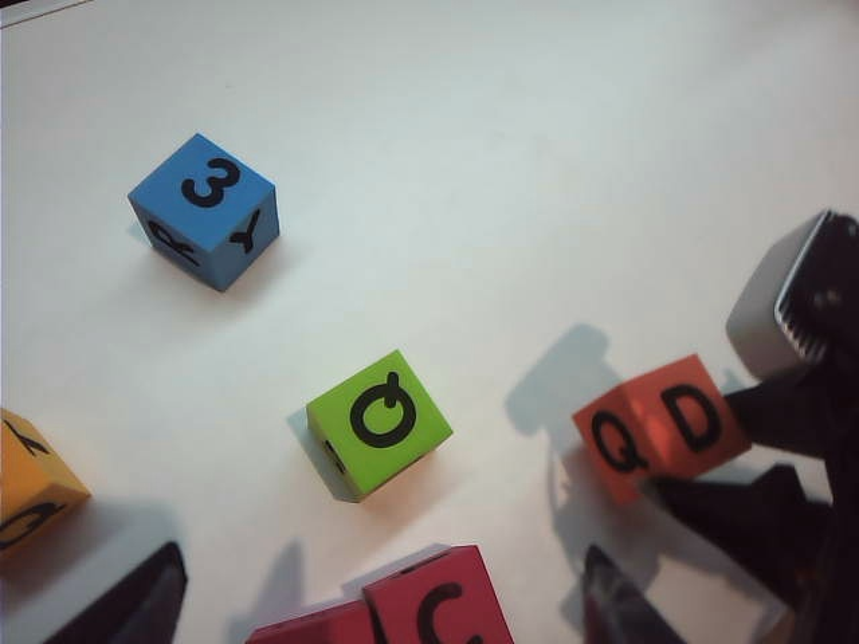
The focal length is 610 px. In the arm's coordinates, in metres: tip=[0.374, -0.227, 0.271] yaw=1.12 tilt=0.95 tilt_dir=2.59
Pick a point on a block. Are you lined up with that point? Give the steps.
Block: at (207, 211)
Where the gripper would land if lowered straight down: (356, 595)
Offset right in the image ≈ -0.088 m
Offset up in the image ≈ 0.173 m
Image right, in the arm's axes = (cos(yaw), sin(yaw)) = (cos(1.12), sin(1.12)) = (0.436, 0.900)
Image up, in the arm's axes = (-sin(yaw), cos(yaw)) = (-0.900, 0.436)
Move = offset right * image right + offset up * image up = -0.088 * (0.436, 0.900) + 0.173 * (-0.900, 0.436) = (-0.194, -0.004) m
New position = tip + move = (0.374, -0.227) + (-0.194, -0.004) = (0.180, -0.231) m
Length of the move = sqrt((-0.194)^2 + (-0.004)^2) = 0.194 m
Lined up (within 0.02 m)? 0.194 >= 0.02, so no
